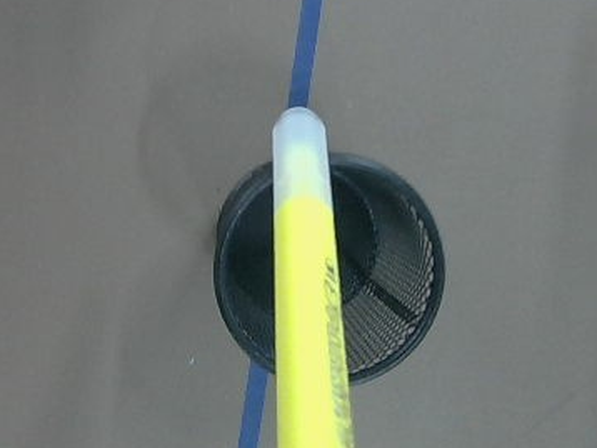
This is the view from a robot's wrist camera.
**Question:** camera to the point at (159,232) longer than camera to the point at (317,425)? Return a boolean.
**Answer:** true

**Question:** How far back from the lens is the point at (502,45)?
**Answer:** 15.9 inches

**Question:** Is the point at (80,14) at less than 32 inches from the camera? Return a boolean.
**Answer:** true

